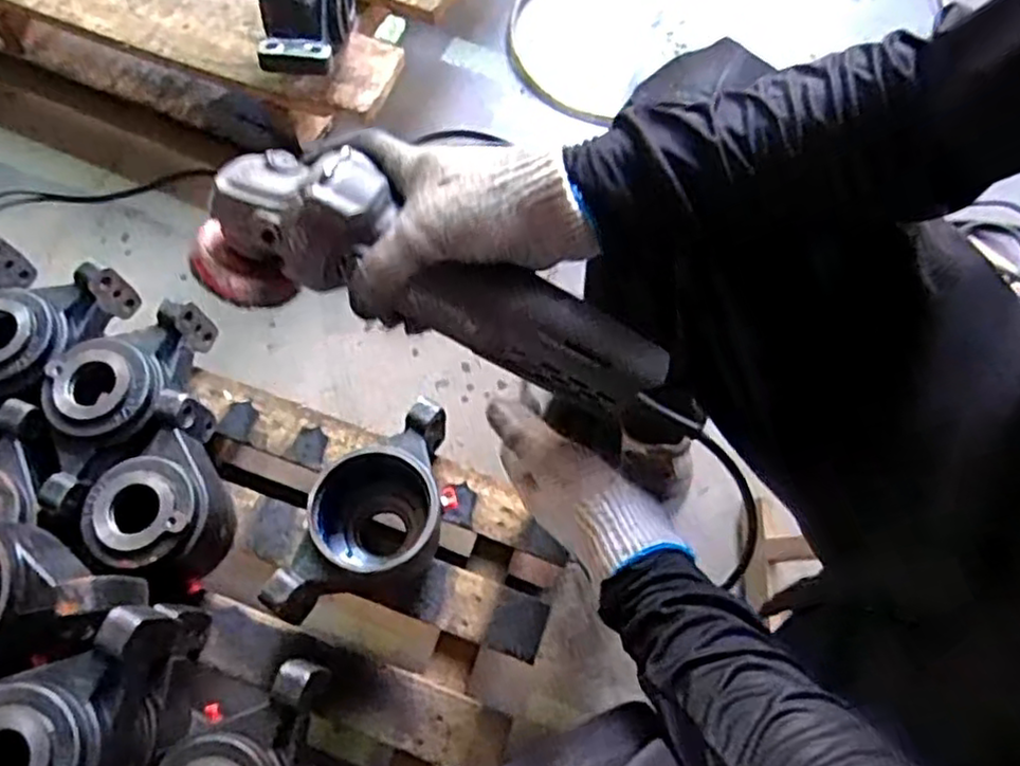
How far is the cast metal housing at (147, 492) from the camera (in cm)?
67.7
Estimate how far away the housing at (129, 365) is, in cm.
71.9
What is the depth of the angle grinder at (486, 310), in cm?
41.8
